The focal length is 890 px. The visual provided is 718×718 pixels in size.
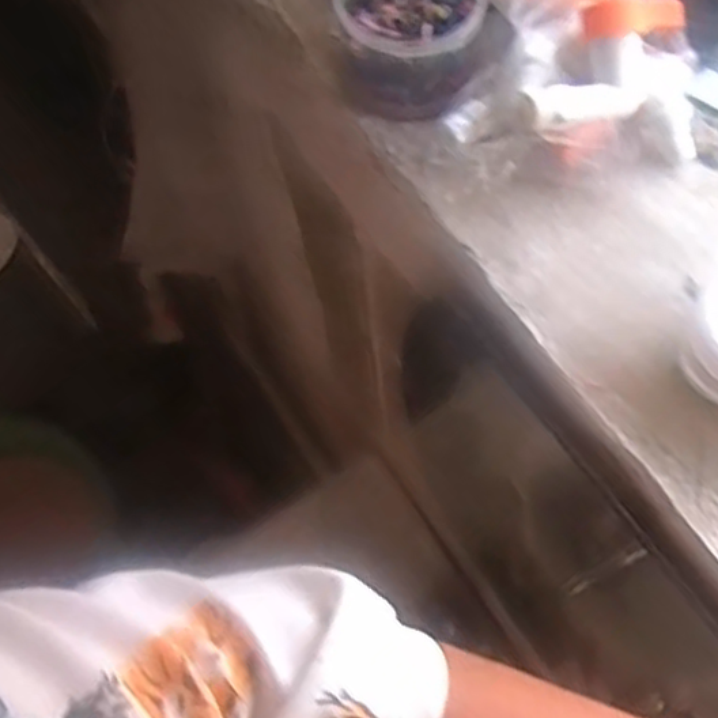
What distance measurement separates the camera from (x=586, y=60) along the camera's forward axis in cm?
46.4

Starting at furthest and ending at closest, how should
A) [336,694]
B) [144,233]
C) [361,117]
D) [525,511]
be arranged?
[525,511] → [144,233] → [361,117] → [336,694]

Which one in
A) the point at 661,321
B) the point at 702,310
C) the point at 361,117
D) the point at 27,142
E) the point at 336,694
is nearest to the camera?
the point at 336,694

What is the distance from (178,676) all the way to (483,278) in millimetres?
265

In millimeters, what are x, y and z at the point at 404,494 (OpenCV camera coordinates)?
(65, 190, 1261)

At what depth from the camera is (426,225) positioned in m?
0.503

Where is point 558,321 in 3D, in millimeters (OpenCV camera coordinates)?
(105, -20, 461)

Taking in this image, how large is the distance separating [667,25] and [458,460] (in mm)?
819

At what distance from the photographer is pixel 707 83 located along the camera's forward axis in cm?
49.6

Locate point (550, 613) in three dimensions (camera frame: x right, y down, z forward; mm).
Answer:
(259, 344, 1207)

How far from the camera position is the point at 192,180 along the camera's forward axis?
860 millimetres

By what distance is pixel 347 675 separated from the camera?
1.000ft

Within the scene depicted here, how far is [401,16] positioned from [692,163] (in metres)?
0.183

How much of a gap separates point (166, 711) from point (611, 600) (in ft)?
3.301

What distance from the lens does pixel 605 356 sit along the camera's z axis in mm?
451

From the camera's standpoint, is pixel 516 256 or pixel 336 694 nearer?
pixel 336 694

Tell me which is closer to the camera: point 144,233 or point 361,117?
point 361,117

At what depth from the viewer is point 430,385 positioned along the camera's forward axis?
119.9cm

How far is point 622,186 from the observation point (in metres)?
0.486

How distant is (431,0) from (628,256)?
0.598ft

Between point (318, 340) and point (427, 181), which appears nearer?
point (427, 181)

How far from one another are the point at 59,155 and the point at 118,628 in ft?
4.176

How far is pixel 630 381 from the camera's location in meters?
0.444
